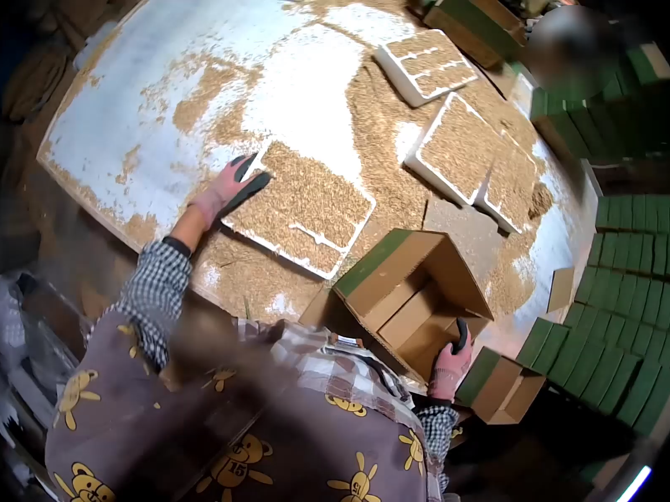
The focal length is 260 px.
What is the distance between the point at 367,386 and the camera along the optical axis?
0.760 ft

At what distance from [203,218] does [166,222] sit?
0.21 meters

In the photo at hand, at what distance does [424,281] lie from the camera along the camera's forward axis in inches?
22.56

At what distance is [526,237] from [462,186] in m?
0.37

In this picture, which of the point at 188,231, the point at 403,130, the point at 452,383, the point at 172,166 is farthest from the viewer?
the point at 403,130

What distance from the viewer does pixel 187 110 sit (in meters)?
0.45

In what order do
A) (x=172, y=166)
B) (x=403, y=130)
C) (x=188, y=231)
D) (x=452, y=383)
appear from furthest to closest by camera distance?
(x=403, y=130), (x=172, y=166), (x=452, y=383), (x=188, y=231)

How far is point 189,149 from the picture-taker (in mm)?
470

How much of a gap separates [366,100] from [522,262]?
2.231 feet

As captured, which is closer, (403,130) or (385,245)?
(385,245)

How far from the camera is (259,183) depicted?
1.341 ft

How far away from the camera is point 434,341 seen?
53.2cm

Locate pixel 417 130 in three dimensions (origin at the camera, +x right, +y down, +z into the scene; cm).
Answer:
(20.7, -30.0, 56.6)

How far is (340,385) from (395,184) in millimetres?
453

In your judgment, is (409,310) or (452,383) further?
(409,310)

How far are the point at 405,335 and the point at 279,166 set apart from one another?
18.34 inches

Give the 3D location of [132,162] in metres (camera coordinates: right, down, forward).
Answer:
(-0.481, -0.213, 0.444)

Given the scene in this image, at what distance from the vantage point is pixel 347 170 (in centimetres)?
54.6

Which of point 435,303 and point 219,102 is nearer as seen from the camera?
point 219,102

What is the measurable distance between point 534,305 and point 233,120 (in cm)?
108.9

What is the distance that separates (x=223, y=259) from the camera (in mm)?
500

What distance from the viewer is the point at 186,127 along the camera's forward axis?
0.46 metres

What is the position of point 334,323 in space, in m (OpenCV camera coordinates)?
(-0.001, 0.160, 0.549)
